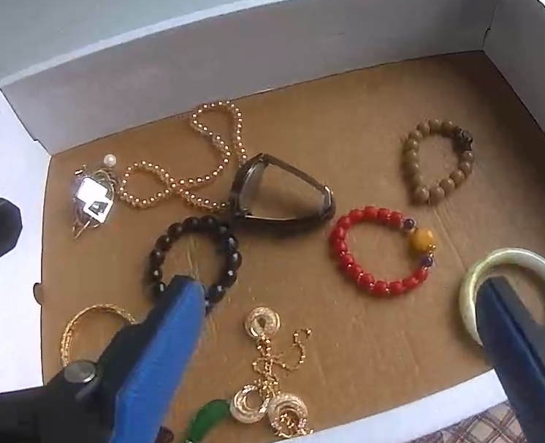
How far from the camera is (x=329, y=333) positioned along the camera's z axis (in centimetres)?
28.5

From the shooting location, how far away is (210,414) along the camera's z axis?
0.866 feet

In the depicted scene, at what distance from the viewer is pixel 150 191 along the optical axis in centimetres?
36.5

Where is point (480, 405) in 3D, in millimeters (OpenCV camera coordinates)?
(82, 80, 162)

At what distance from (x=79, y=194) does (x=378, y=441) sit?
0.939 ft

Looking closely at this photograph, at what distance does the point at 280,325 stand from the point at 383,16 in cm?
26.6

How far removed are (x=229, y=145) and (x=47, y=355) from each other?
0.228 m

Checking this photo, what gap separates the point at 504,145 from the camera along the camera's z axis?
1.105ft

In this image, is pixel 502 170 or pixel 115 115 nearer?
pixel 502 170

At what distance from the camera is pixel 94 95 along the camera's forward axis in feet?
1.173

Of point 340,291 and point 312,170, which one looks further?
point 312,170

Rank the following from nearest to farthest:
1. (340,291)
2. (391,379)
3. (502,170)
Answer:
(391,379), (340,291), (502,170)

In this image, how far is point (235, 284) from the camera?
31.3cm

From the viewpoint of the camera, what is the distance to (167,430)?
0.264 m

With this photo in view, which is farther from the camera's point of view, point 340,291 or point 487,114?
point 487,114

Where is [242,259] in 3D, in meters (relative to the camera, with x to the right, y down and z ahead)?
(-0.022, 0.027, 0.321)

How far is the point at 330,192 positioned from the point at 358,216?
0.026 metres

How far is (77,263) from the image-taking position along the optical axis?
0.340 metres

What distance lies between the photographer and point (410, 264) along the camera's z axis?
0.983 feet

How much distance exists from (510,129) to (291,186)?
0.644 feet

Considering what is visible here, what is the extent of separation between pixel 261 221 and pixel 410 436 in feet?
0.627

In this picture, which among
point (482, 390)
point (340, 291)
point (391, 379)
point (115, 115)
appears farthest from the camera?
point (115, 115)

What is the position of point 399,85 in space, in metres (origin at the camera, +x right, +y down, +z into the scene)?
(0.115, -0.123, 0.385)
